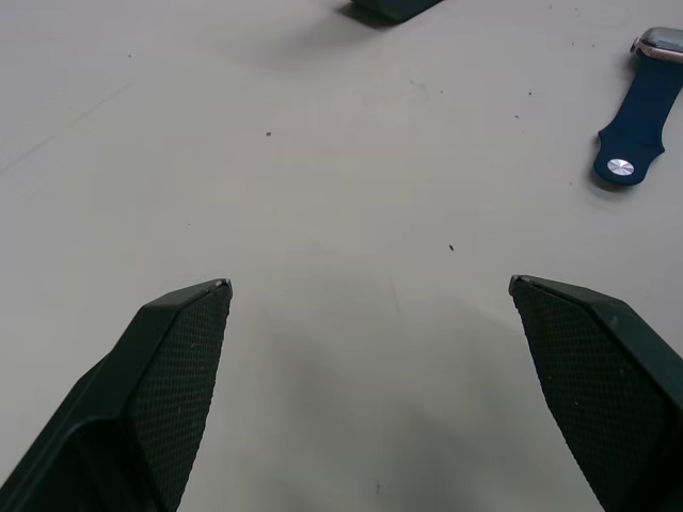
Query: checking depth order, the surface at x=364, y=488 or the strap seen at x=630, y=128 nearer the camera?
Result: surface at x=364, y=488
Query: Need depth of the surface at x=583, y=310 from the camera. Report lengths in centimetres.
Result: 7.4
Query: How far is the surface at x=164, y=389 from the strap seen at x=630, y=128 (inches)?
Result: 9.1
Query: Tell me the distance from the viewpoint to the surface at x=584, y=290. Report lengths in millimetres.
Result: 82
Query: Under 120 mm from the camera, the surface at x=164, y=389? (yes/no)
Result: Yes
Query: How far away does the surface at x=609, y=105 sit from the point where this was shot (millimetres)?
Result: 223
